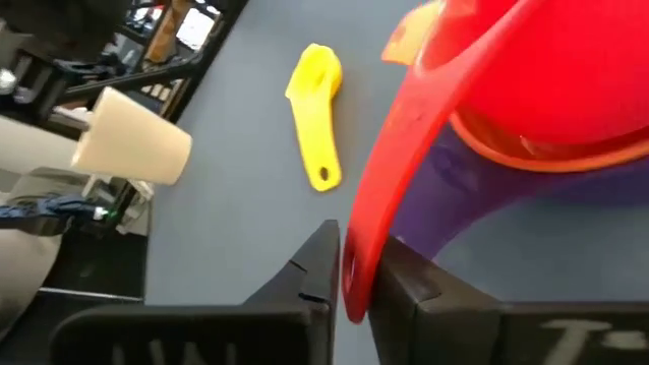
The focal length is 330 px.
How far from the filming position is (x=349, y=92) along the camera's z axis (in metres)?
0.27

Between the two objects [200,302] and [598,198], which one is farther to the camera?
[200,302]

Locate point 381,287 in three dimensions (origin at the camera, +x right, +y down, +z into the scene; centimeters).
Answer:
(1.4, 2.5, 8.0)

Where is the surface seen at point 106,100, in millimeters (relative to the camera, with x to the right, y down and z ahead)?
(-299, -113, 452)

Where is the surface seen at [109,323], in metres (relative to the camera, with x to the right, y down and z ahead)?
(-0.023, 0.015, 0.035)

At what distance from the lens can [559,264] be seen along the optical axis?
0.13 meters

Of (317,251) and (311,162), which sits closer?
(317,251)

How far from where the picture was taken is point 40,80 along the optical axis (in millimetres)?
163

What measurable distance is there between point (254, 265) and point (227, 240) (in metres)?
0.07

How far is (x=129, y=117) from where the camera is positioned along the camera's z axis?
0.47m

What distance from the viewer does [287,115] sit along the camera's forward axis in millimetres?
338

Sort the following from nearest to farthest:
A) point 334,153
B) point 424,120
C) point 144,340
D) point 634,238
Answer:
point 144,340 < point 424,120 < point 634,238 < point 334,153

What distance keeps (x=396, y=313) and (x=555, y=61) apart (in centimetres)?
7.9

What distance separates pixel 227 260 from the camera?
334 millimetres

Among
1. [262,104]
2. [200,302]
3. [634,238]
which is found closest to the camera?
[634,238]

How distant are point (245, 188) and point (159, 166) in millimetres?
239

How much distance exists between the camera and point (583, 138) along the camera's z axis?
0.332 feet

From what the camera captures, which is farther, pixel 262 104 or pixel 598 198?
pixel 262 104

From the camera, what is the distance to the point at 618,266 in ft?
0.39

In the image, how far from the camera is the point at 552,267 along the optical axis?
133mm

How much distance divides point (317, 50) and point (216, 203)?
21.9cm

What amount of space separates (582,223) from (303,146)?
18.3 cm

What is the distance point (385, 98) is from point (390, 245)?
0.561 ft
